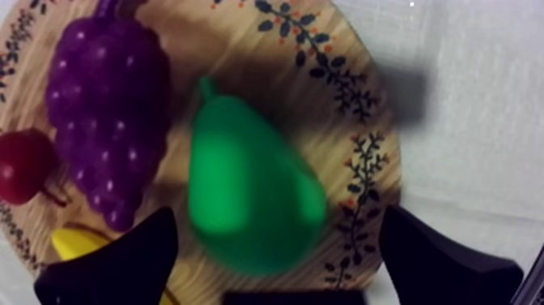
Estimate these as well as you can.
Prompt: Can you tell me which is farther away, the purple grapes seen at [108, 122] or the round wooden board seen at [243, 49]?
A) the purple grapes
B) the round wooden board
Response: B

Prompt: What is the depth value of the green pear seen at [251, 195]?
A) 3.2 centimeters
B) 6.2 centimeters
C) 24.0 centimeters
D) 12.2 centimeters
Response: D

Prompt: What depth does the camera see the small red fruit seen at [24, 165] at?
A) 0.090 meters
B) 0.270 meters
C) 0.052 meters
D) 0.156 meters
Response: D

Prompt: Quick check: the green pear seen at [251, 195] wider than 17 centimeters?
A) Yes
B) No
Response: B

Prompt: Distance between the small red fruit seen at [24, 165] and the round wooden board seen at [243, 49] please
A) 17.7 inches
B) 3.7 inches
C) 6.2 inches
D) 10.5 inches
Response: C

